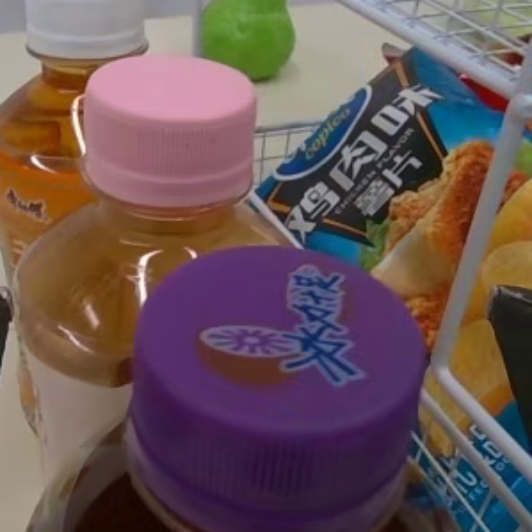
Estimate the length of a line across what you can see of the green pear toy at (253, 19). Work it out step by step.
Real size ≈ 6.5 cm
Edge pixels: (201, 19), (290, 19)
Apparent size = 290 − 201 = 89 px
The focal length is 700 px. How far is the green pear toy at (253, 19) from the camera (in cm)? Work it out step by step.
Depth = focal length × real size / apparent size = 700 × 6.5 / 89 = 51.1 cm
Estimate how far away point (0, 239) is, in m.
0.198
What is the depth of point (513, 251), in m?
0.200
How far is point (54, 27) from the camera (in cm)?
16.7
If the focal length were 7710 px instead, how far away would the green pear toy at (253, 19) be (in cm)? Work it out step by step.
Depth = focal length × real size / apparent size = 7710 × 6.5 / 89 = 563.1 cm
